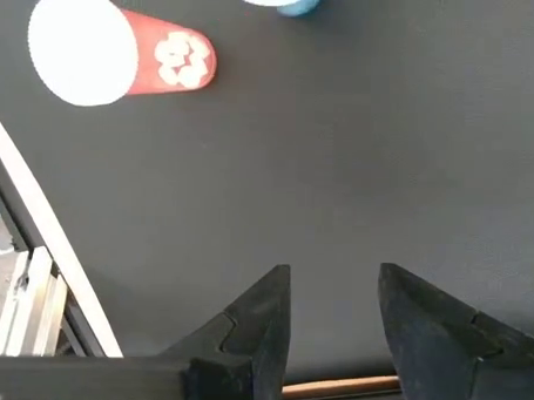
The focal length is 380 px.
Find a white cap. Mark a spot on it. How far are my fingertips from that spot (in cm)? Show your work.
Where the fingertips would meet: at (334, 277), depth ≈ 10.9 cm
White cap: at (80, 34), depth ≈ 9.3 cm
Forward = object depth - fingertip depth = 9.3 - 10.9 = -1.6 cm
Right of the fingertips ≈ -6.4 cm
Down from the fingertips ≈ -6.3 cm
Total distance = √(forward² + right² + down²) = √((-1.6)² + (-6.4)² + (-6.3)²) = 9.1 cm
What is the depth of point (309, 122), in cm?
14.9
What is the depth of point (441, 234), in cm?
15.2
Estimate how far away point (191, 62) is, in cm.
13.8
